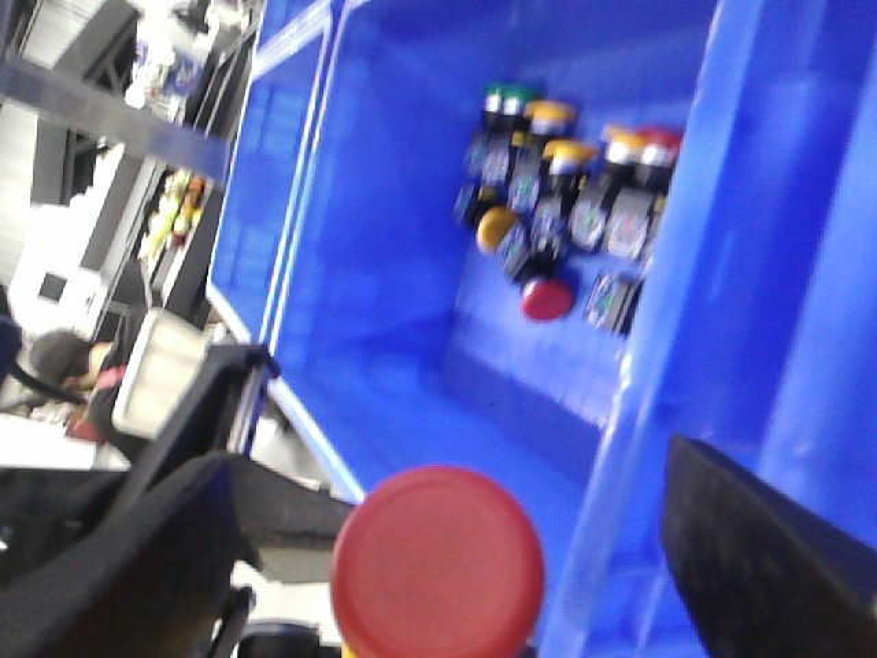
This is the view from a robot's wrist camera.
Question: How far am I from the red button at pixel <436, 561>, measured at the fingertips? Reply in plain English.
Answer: Measured at the fingertips, my distance to the red button at pixel <436, 561> is 1.5 centimeters.

